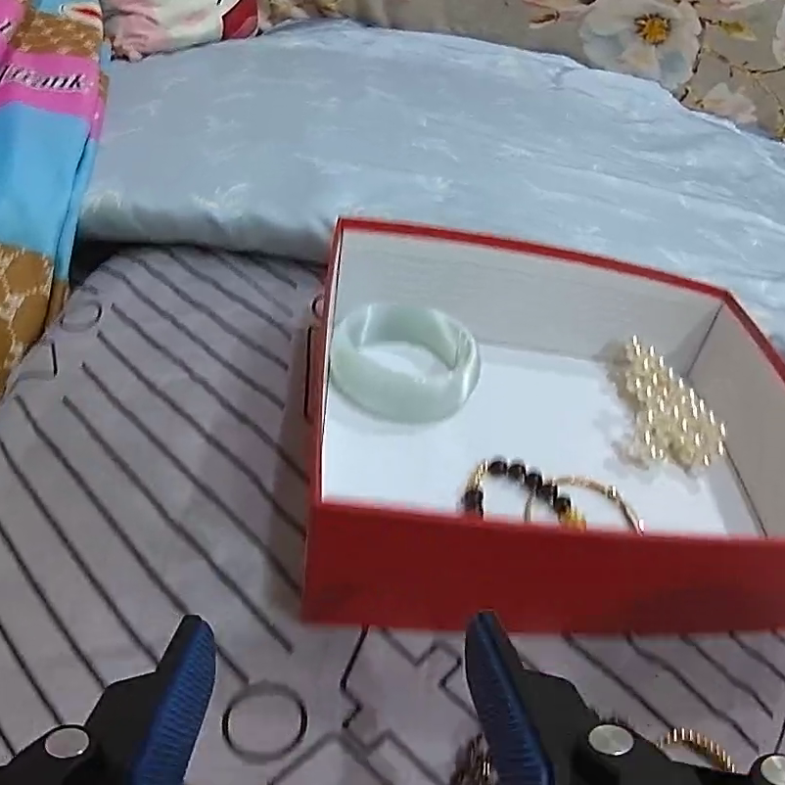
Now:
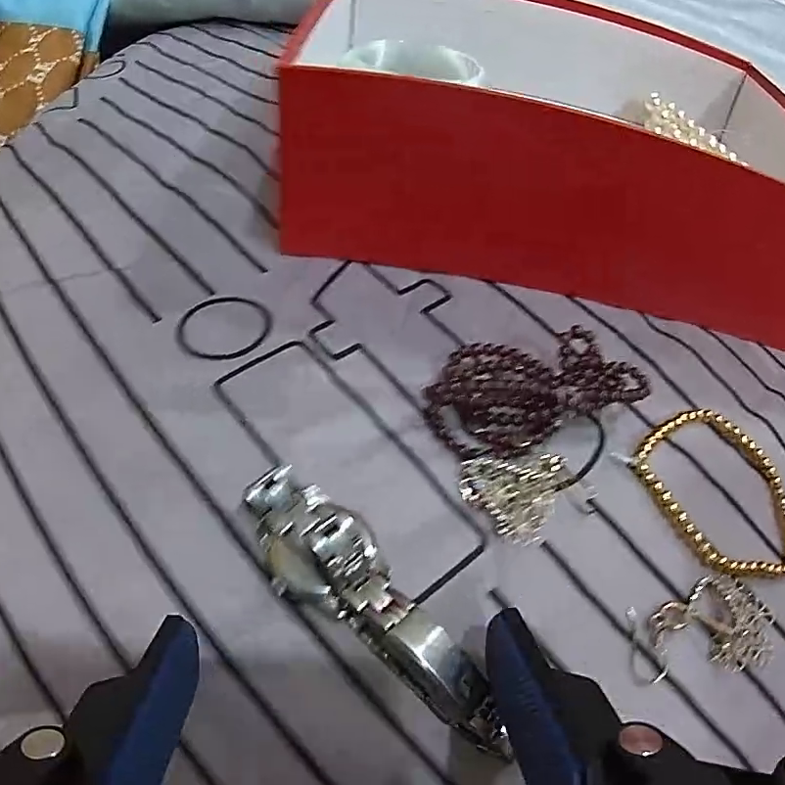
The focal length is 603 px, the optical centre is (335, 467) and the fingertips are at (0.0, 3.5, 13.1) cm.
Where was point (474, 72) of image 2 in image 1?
[463, 345]
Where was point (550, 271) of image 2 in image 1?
[550, 626]
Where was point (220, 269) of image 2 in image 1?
[248, 648]
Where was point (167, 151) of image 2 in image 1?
[167, 470]
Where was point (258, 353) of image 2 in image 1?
[301, 750]
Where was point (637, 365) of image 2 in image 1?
[625, 707]
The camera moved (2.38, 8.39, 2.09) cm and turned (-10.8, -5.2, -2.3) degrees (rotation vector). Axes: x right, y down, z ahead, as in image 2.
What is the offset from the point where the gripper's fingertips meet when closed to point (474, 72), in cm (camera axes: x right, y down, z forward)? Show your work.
Same point in image 1: (463, 345)
Lens distortion: too large to triangulate
Depth by eye ≈ 23.8 cm
Right of the camera ≈ 6.6 cm
Down from the camera ≈ -18.9 cm
From the fingertips = (right, down, depth) - fingertips = (6.6, -18.9, 23.8) - (0.0, 3.5, 13.1) = (6.6, -22.4, 10.7) cm
Between the fingers? no
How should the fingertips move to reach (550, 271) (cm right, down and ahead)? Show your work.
Same point in image 1: (550, 626)
Lens distortion: too large to triangulate
Depth by eye ≈ 17.4 cm
Right of the camera ≈ 6.7 cm
Down from the camera ≈ -6.2 cm
From the fingertips = (right, down, depth) - fingertips = (6.7, -6.2, 17.4) - (0.0, 3.5, 13.1) = (6.7, -9.7, 4.3) cm
Between the fingers? no
